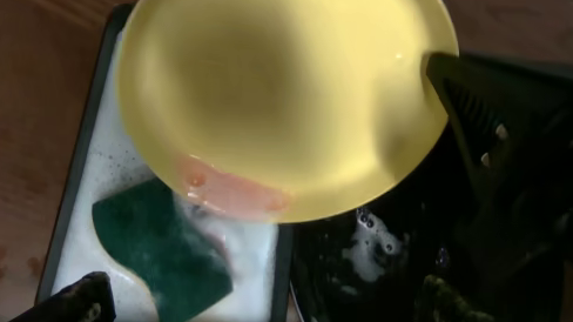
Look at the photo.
To reach the yellow plate @ x=282, y=109 in this image, which way should the sponge go vertically?
Answer: up
In the photo, is the sponge right or left of the yellow plate @ x=282, y=109?
Answer: left
Please say whether the sponge is too wide for gripper fingers that open to 2 cm. Answer yes or no.
Answer: yes
